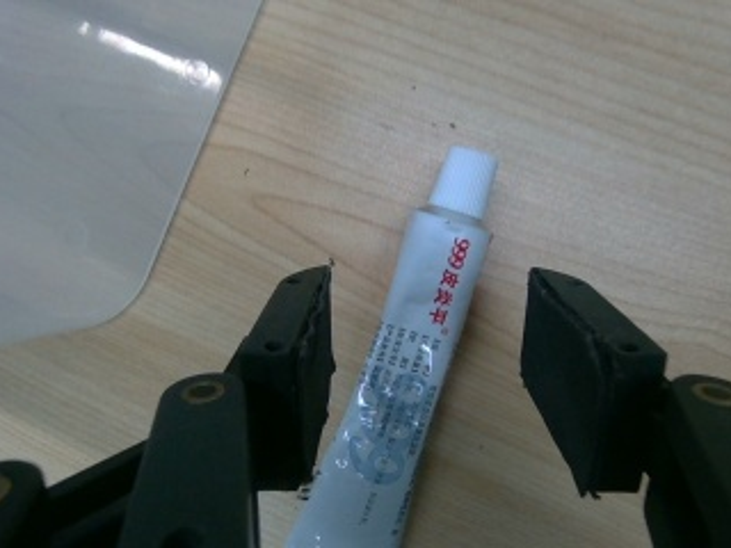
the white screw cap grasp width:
1.3 centimeters
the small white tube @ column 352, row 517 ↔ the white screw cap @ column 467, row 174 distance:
9.0 centimeters
